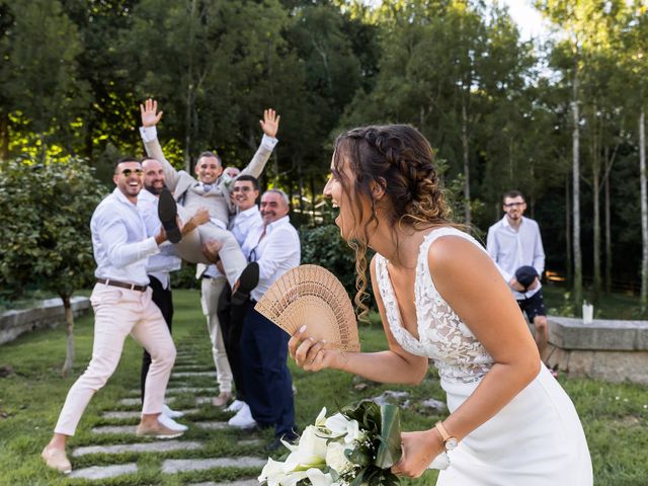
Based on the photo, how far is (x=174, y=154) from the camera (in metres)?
30.0

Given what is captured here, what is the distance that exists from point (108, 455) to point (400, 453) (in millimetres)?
3812

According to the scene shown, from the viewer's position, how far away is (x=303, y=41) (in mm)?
34219

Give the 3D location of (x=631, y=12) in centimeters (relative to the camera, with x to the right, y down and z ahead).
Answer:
(1031, -773, 2116)

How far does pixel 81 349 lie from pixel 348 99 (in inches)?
1054

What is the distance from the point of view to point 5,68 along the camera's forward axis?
74.1ft

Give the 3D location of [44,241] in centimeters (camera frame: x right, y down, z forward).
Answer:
(-364, -2, 820)

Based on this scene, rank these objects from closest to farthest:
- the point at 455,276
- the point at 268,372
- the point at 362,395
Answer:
the point at 455,276 → the point at 268,372 → the point at 362,395

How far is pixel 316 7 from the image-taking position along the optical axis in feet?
116

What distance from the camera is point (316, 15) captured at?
3378 centimetres

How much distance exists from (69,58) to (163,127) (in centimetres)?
540

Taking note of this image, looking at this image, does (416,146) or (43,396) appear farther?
(43,396)

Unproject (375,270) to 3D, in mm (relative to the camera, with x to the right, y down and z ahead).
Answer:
(188, 102, 2318)

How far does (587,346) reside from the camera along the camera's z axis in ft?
23.8

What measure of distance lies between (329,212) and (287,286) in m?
10.5

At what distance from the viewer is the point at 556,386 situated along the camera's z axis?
208cm

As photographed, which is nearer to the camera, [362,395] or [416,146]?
[416,146]

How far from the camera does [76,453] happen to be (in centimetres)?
502

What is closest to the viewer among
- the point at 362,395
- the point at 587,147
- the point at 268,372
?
the point at 268,372

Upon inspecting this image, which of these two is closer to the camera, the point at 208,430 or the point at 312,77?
the point at 208,430

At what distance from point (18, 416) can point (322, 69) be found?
99.9 feet

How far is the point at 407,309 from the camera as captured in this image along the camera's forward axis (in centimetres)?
213

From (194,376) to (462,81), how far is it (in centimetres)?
2423
